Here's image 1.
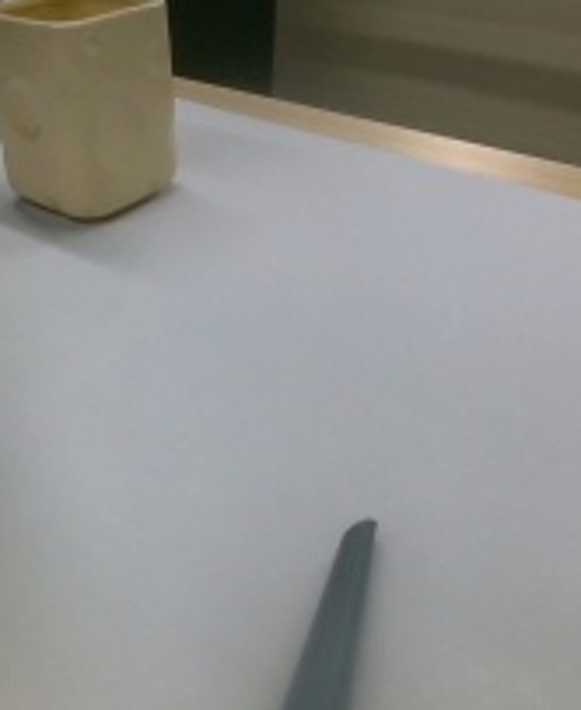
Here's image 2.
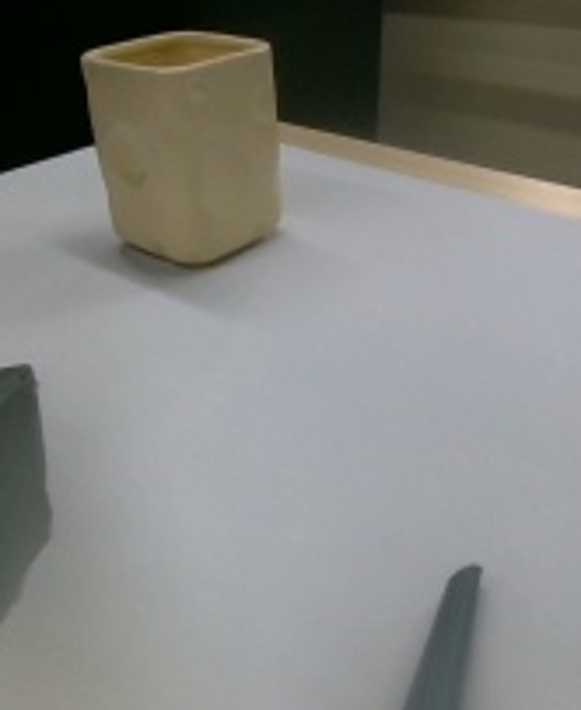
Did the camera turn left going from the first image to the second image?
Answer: yes
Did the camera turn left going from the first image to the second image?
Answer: yes
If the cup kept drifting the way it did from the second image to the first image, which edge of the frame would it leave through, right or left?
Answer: left
